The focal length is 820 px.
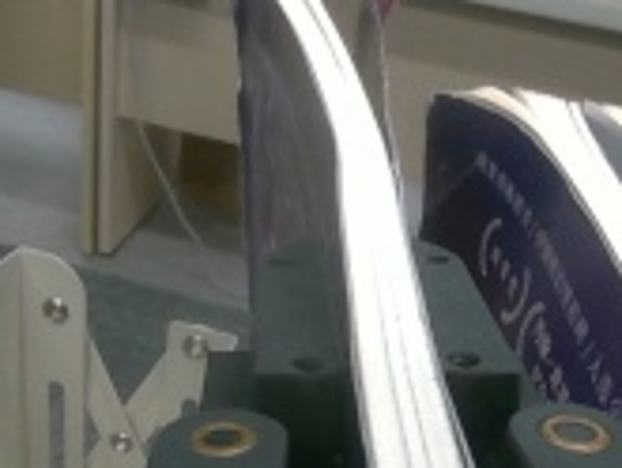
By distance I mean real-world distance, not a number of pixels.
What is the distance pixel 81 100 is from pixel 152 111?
145mm

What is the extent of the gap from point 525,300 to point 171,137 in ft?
5.652

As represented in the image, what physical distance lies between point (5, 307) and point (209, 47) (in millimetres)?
1257

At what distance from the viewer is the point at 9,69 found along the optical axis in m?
1.584

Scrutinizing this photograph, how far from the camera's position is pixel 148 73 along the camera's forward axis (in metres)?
1.526

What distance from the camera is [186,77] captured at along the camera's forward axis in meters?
1.509

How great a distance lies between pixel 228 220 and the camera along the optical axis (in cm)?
194.7

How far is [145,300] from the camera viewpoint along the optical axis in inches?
63.92

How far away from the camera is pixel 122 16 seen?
1.479m

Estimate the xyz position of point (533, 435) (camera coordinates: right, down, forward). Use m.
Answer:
(0.019, 0.018, 0.071)

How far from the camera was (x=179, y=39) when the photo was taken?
1.476 meters

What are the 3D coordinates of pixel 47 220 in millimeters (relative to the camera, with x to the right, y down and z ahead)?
(-592, -29, 1813)

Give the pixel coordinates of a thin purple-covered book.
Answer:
(348, 175)

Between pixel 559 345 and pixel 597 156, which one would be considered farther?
pixel 597 156

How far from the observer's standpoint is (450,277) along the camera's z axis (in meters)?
0.098

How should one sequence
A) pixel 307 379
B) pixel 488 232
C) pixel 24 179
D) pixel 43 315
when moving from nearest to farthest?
pixel 307 379, pixel 488 232, pixel 43 315, pixel 24 179

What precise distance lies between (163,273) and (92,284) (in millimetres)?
155

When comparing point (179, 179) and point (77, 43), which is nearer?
point (77, 43)
